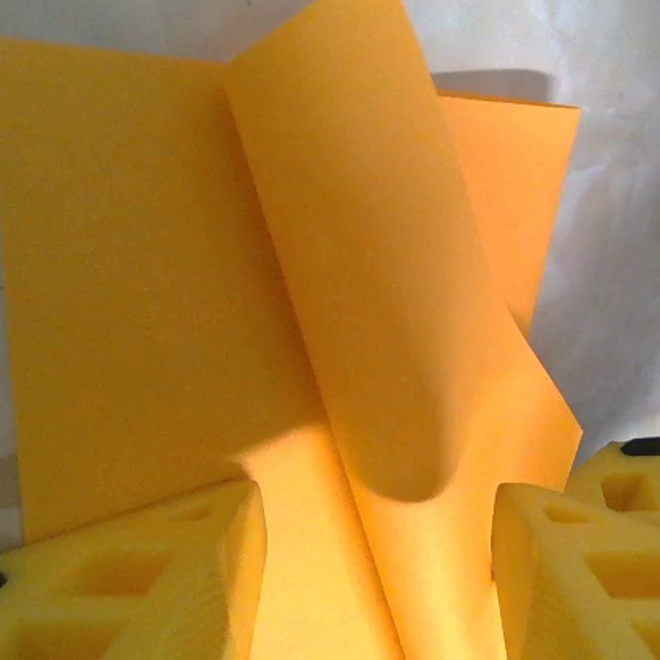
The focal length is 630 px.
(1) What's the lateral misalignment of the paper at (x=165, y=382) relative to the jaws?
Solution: 2.6 cm left
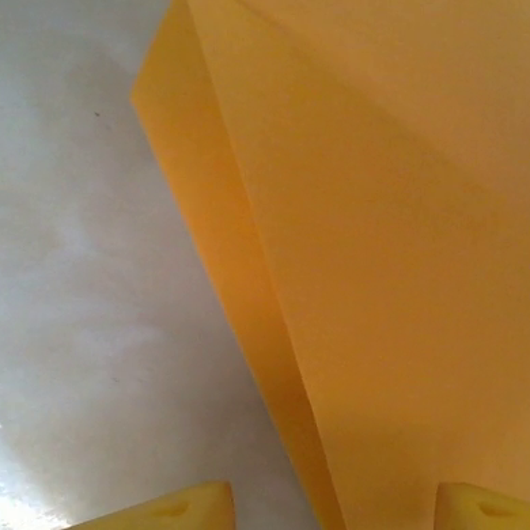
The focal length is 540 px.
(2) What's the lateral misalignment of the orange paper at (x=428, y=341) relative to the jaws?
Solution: 2.1 cm right
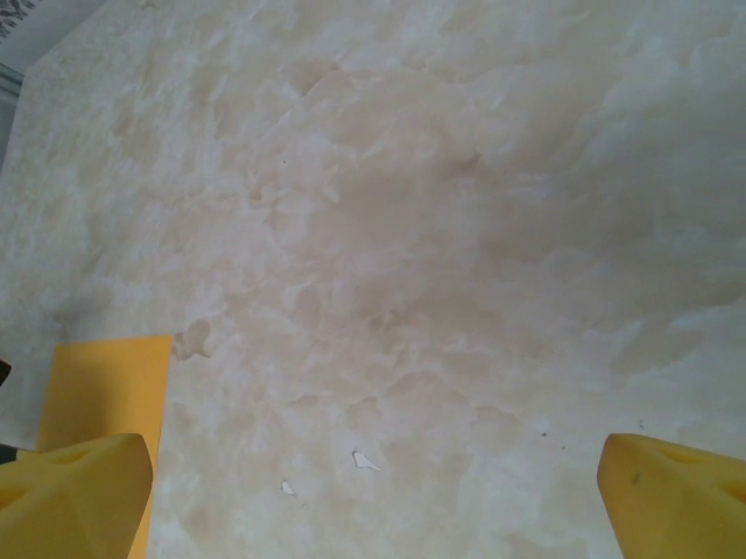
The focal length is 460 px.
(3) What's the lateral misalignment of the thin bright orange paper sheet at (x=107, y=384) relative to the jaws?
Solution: 21.5 cm left
